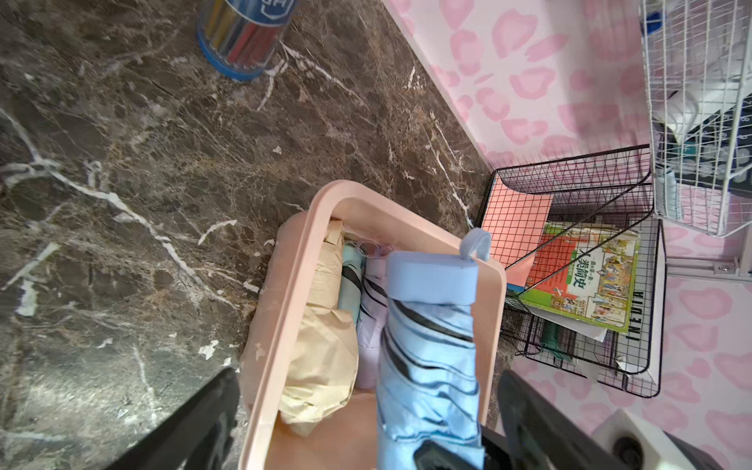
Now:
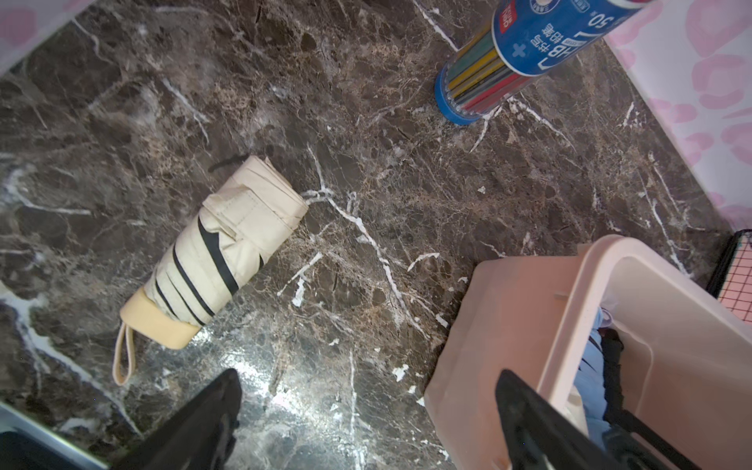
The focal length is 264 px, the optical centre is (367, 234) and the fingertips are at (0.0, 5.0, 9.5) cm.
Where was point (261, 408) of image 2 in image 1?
out of view
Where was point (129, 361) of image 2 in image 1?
out of view
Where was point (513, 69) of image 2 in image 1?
[242, 15]
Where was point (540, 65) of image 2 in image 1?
[264, 12]
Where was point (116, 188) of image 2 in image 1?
out of view
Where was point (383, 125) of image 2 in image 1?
[127, 76]
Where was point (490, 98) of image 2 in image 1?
[249, 47]
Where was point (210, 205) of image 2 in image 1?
out of view
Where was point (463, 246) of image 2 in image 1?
[264, 209]
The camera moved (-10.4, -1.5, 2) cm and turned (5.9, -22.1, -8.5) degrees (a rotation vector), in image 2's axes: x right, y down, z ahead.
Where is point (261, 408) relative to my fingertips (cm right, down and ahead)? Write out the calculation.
Match in image 1: out of view, so can't triangulate
Estimated depth ≈ 24.7 cm
Right of the camera ≈ -9.9 cm
Down from the camera ≈ 15.3 cm
Offset = (right, down, depth) - fingertips = (-9.9, 15.3, 24.7) - (0.0, 5.0, 9.5) = (-9.9, 10.3, 15.2) cm
If I closed now, would that point be between the fingertips? no
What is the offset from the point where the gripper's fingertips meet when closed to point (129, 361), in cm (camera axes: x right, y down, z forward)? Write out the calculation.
Match in image 1: out of view, so can't triangulate
Estimated depth ≈ 21.1 cm
Right of the camera ≈ -19.1 cm
Down from the camera ≈ 9.6 cm
Offset = (right, down, depth) - fingertips = (-19.1, 9.6, 21.1) - (0.0, 5.0, 9.5) = (-19.1, 4.6, 11.6) cm
If I closed now, would that point be between the fingertips? no
